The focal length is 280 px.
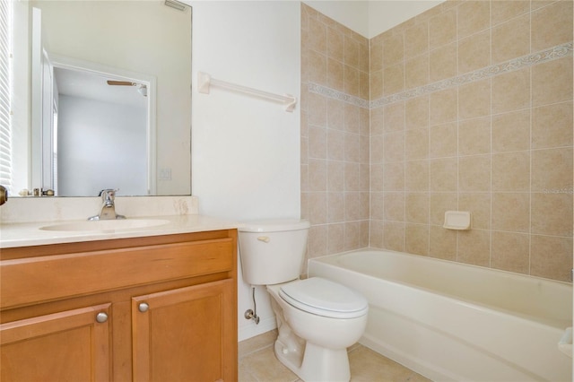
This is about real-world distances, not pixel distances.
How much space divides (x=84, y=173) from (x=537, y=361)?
2.04 meters

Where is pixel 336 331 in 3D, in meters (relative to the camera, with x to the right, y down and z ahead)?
(0.22, 0.62, 1.25)

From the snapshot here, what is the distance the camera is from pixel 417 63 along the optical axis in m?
2.19

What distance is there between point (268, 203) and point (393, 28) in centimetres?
181

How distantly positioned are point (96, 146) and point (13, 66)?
16.3 inches

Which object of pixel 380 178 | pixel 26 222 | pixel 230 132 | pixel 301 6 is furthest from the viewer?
pixel 380 178

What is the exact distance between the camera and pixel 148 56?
1481mm

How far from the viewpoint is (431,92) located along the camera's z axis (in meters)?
2.10

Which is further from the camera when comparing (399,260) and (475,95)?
(399,260)

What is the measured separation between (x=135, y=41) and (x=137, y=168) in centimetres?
65

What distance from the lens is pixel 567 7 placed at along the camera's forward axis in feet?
5.03

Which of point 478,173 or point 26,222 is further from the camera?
point 478,173

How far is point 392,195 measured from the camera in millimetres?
2355

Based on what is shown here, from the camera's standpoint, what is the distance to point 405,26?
226 centimetres

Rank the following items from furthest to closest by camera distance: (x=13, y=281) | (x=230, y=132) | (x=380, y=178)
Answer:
(x=380, y=178), (x=230, y=132), (x=13, y=281)

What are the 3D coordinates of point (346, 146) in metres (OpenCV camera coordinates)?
(0.49, -0.36, 2.32)

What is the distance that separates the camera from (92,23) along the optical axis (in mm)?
1330

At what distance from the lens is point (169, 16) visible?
1520mm

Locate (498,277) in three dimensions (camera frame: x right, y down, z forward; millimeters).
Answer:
(1291, 529, 1730)

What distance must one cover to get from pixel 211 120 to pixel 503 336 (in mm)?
1735

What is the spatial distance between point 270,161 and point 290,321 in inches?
38.4

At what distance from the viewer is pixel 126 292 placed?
904 millimetres
